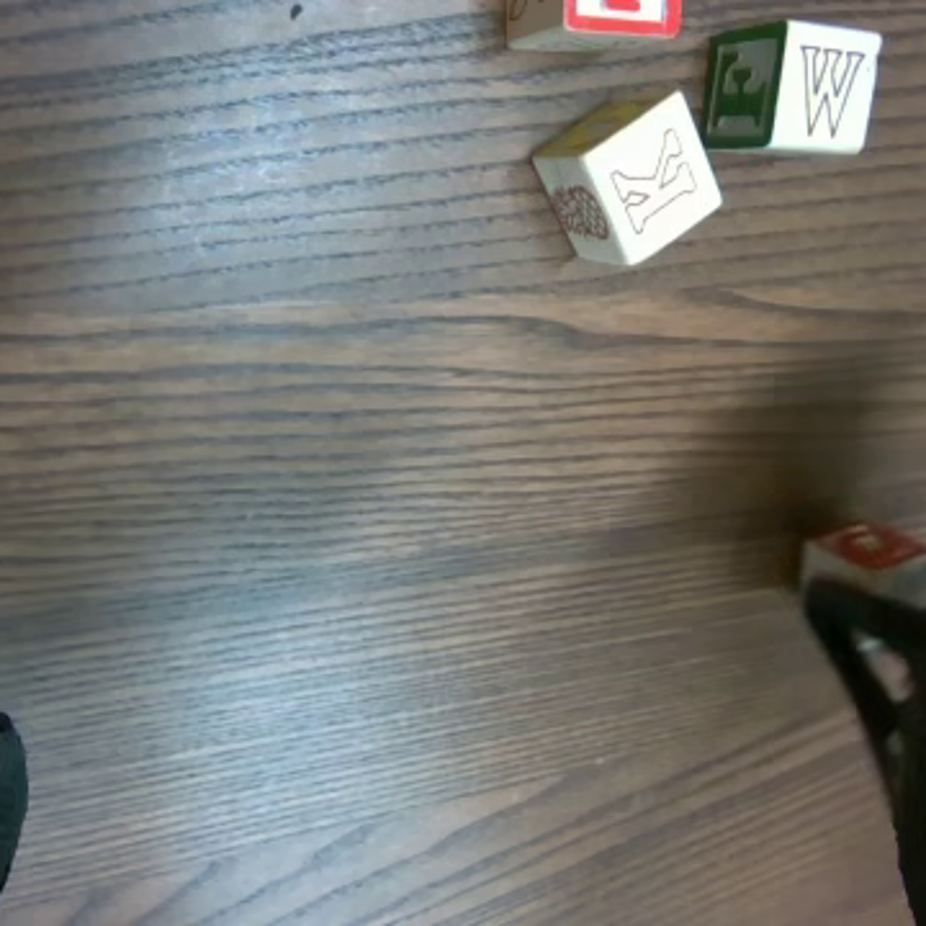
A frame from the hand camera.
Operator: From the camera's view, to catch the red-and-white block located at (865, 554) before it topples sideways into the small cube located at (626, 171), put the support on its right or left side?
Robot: left
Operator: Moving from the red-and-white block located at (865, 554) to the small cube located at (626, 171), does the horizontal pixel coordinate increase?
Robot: no
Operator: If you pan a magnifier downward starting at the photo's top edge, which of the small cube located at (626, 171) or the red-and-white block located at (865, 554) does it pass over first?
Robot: the small cube
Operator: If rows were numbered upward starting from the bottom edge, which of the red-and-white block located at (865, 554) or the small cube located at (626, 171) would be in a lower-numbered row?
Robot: the red-and-white block
